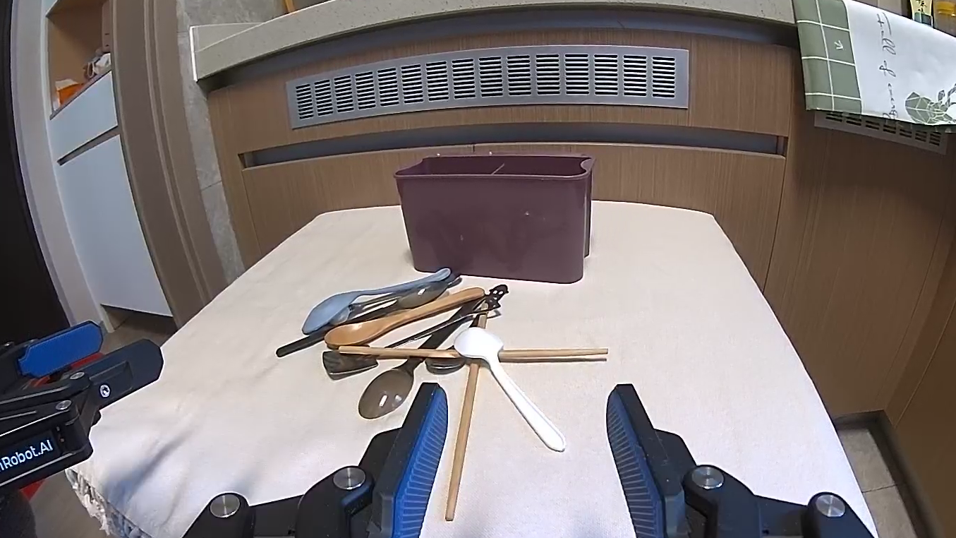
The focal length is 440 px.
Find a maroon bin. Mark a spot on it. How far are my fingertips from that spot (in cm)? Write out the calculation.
Where the fingertips would meet: at (527, 401), depth: about 12.9 cm
Maroon bin: at (493, 215), depth: about 39.2 cm
Forward = object depth - fingertip depth = 39.2 - 12.9 = 26.3 cm
Right of the fingertips: about -2.9 cm
Down from the fingertips: about -9.7 cm
Straight-line distance = sqrt(forward^2 + right^2 + down^2) = sqrt(26.3^2 + (-2.9)^2 + (-9.7)^2) = 28.2 cm
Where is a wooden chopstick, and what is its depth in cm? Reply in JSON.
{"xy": [344, 349], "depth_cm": 31.9}
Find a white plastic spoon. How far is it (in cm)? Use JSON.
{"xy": [474, 343], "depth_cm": 31.3}
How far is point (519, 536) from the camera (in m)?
0.19
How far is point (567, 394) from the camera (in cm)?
27.9
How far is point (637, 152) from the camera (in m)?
0.55
